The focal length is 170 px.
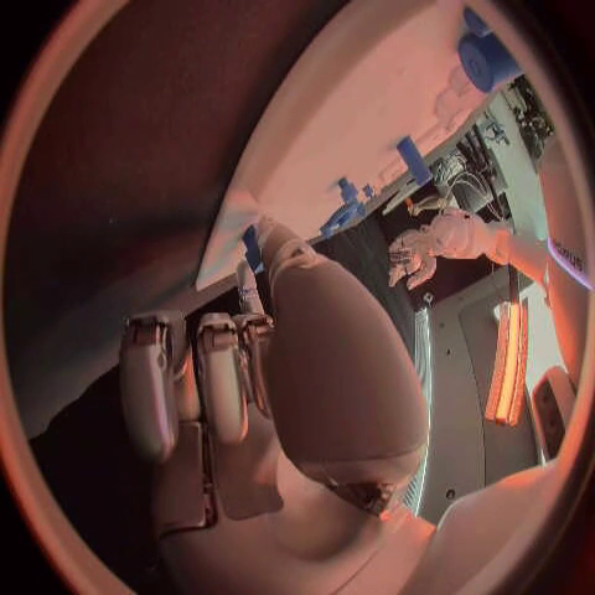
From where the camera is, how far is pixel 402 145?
0.10m

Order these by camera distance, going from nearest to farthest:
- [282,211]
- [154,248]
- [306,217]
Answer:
[154,248] < [282,211] < [306,217]

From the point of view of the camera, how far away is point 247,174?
77 mm

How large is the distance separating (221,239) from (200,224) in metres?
0.02

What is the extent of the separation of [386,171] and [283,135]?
8.05 inches

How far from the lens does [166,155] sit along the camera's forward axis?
45 millimetres

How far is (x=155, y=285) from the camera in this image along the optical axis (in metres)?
0.11

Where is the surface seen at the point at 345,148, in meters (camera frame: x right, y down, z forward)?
(0.031, -0.072, 0.082)

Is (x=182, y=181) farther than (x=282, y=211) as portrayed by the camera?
No

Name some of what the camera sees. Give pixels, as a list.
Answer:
- peg [253, 249]

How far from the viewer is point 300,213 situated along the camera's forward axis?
17.4cm

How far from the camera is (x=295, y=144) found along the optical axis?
2.43 inches

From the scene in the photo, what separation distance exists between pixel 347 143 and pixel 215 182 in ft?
0.25

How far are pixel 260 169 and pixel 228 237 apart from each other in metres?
0.06

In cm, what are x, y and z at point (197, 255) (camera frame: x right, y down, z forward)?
(-7.8, -2.7, 12.4)

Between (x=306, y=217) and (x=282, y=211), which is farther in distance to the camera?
(x=306, y=217)

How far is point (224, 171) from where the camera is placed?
0.242ft

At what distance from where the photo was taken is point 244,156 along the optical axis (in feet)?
0.23
